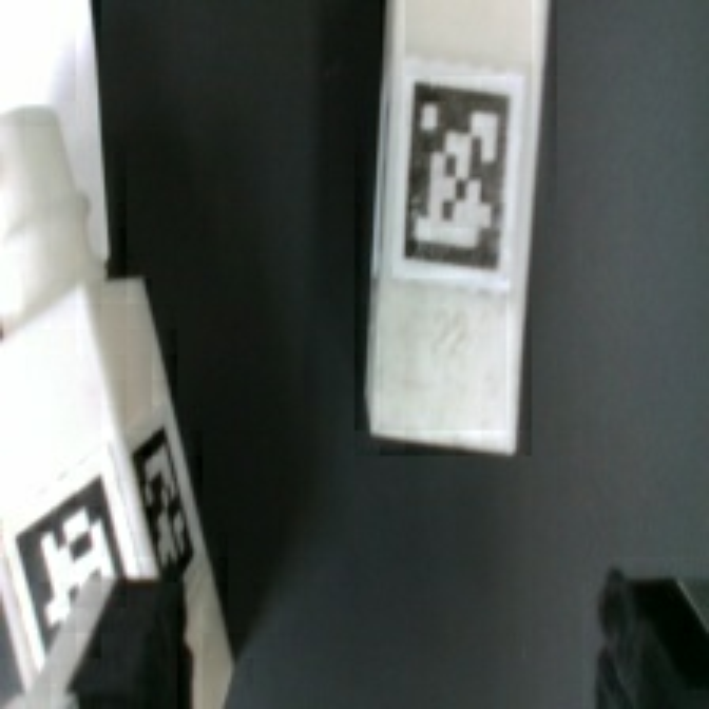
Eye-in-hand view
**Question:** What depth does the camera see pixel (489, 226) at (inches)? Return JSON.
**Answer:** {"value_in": 4.0}

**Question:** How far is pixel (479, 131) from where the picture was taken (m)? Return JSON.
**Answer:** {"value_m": 0.101}

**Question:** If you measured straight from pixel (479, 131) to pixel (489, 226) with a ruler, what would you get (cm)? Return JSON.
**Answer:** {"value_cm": 1.1}

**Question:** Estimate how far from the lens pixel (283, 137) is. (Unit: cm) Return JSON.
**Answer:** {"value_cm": 13.0}

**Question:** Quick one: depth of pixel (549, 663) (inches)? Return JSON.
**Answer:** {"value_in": 5.5}

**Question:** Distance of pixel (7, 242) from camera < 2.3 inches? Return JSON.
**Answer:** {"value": false}

